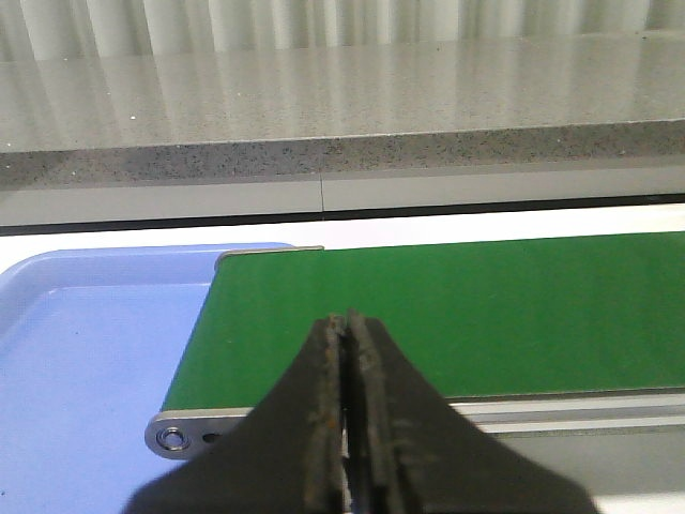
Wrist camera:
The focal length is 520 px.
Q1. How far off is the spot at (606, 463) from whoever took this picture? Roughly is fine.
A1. 269 mm

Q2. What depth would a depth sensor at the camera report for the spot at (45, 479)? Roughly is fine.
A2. 302 mm

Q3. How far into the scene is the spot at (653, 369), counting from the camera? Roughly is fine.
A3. 258 mm

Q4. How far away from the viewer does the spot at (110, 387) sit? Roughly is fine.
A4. 362 mm

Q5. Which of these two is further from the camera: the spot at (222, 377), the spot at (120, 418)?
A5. the spot at (120, 418)

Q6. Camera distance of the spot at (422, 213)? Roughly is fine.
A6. 585 mm

